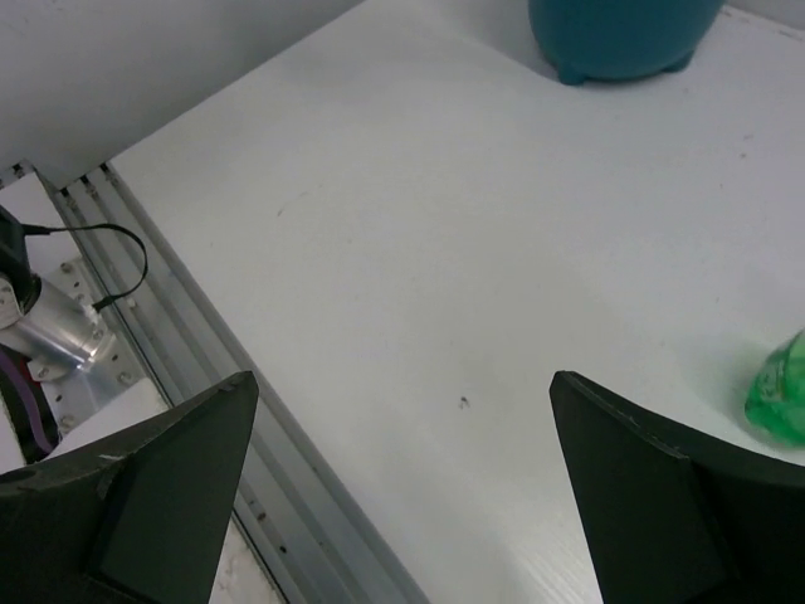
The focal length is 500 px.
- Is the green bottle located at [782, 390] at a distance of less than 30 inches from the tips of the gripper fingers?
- yes
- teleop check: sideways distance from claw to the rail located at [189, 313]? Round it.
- 9 inches left
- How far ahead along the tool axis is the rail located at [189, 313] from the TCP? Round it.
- ~10 inches
